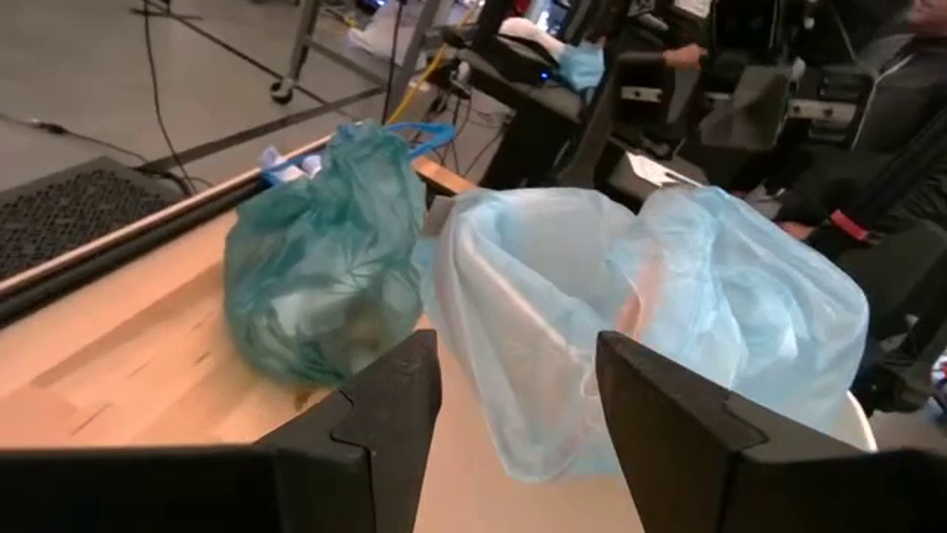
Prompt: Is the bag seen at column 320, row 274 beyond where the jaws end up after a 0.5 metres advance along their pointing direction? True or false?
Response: false

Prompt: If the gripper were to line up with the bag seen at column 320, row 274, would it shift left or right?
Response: Left, no doubt.

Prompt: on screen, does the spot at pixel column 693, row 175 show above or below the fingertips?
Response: The spot at pixel column 693, row 175 appears above the fingertips in the photo.

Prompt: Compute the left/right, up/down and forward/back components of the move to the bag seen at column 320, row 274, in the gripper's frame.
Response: Move 0.136 metres to the left, 0.077 metres down and 0.261 metres forward.

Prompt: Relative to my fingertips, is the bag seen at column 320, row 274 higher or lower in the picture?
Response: The bag seen at column 320, row 274 is higher in the picture.

